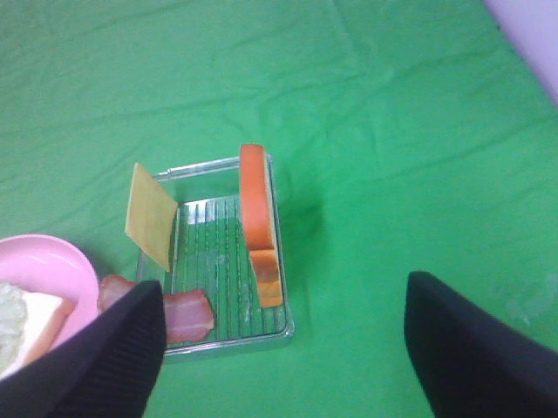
Operator: Compute the depth of the worktop @ column 392, row 131 in camera coordinates. Answer in centimeters. Answer in JSON.
Robot: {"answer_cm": 51.0}
